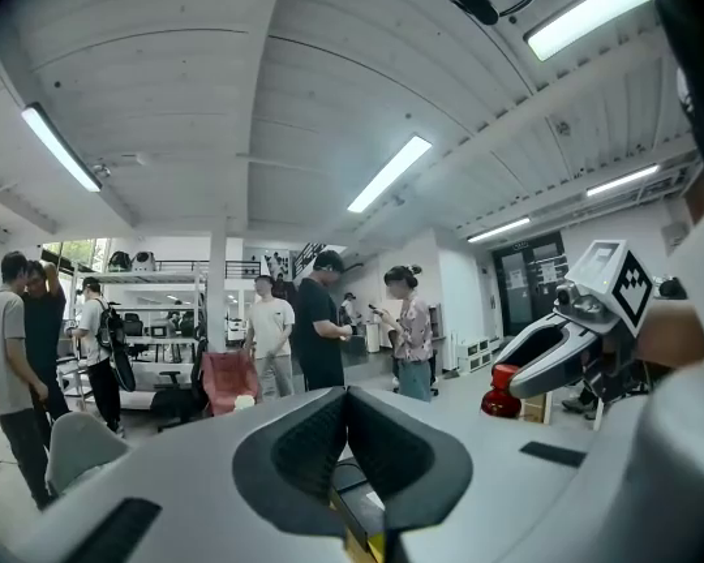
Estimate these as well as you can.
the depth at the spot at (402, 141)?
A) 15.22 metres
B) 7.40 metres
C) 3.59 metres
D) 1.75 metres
D
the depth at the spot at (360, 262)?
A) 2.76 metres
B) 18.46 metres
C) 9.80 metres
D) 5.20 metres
D
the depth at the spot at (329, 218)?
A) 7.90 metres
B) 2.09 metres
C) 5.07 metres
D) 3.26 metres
D
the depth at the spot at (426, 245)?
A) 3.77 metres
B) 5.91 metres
A
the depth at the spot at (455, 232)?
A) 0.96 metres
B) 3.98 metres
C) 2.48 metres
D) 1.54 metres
B
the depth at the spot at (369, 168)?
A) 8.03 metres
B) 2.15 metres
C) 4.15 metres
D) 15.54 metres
B
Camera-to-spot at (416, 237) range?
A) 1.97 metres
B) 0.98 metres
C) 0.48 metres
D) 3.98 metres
D
